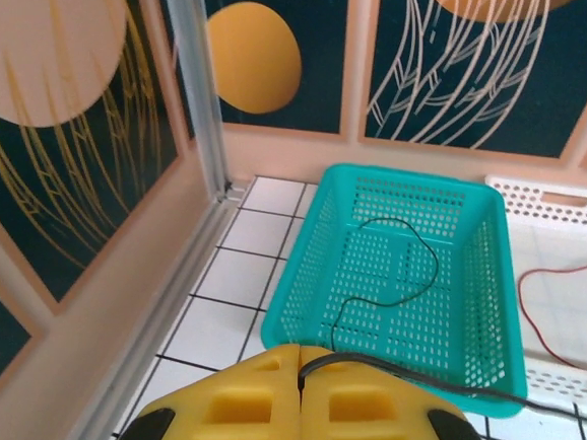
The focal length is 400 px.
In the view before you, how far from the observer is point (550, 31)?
20.46 inches

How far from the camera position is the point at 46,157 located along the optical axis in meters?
0.40

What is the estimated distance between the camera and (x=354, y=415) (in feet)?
0.24

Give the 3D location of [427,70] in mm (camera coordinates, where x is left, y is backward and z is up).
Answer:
(-196, -588, 220)

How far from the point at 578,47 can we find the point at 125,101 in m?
0.60

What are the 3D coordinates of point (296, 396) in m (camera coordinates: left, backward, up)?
(0.000, -0.069, -0.030)

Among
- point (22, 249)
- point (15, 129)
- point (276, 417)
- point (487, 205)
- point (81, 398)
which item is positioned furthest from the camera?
point (487, 205)

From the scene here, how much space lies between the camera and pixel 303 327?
0.52m

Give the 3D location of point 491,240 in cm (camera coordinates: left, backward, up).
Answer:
(-26.4, -53.5, -2.8)

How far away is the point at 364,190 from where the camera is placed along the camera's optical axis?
0.65 metres

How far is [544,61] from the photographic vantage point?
0.54 m

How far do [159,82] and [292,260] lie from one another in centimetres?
32.9

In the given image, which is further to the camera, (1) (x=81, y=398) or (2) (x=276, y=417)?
(1) (x=81, y=398)

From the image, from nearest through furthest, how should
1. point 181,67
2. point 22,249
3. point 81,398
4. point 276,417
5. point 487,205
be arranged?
point 276,417 → point 22,249 → point 81,398 → point 487,205 → point 181,67

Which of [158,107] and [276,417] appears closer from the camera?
[276,417]

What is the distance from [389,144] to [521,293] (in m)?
0.31

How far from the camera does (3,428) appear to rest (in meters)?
0.40

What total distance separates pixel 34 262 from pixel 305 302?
12.27 inches

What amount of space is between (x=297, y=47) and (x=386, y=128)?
7.63 inches

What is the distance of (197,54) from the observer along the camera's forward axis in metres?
0.63

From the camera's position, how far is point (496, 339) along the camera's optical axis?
0.43m

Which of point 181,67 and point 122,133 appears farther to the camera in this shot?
point 181,67

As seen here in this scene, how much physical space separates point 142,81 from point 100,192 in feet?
0.55
